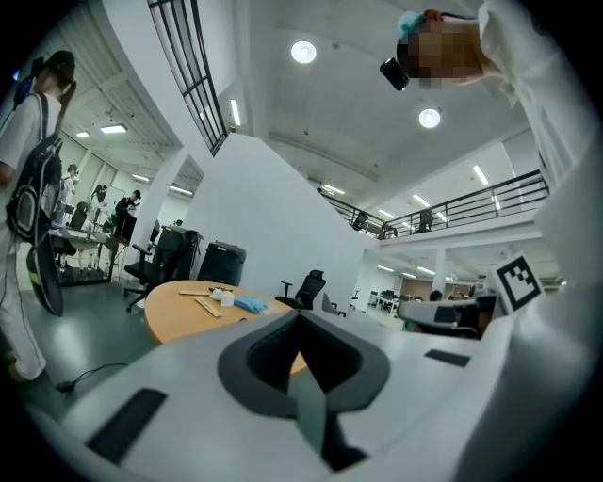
Point to any table. -> (179, 314)
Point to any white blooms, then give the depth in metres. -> I can't spot any white blooms.
